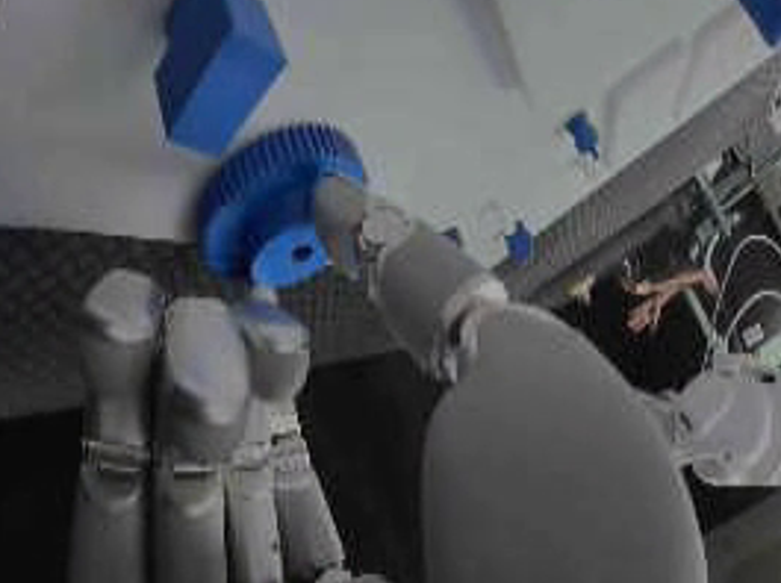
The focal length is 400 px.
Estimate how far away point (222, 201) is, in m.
0.107
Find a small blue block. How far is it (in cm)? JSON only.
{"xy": [222, 57], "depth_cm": 5.3}
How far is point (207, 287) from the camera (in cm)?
16.6
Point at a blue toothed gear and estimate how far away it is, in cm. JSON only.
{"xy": [257, 213], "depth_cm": 11.5}
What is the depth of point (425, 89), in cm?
12.0
